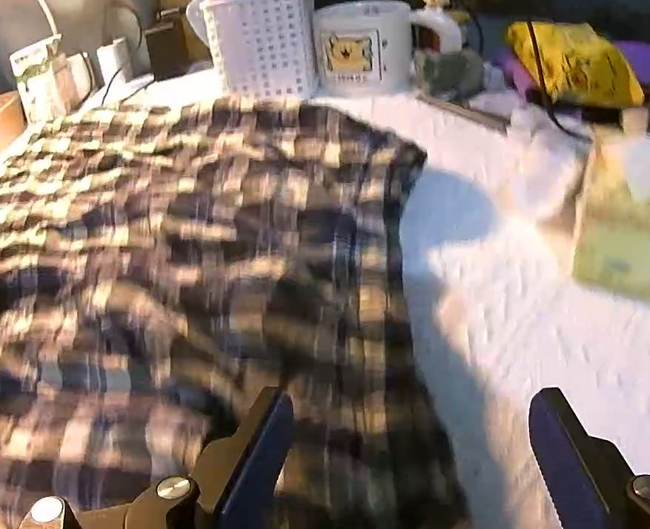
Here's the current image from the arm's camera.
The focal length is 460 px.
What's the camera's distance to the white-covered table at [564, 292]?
201 millimetres.
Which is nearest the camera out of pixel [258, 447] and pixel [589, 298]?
Pixel [258, 447].
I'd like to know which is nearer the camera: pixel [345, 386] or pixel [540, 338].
Pixel [345, 386].
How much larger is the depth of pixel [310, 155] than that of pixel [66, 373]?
82 millimetres.
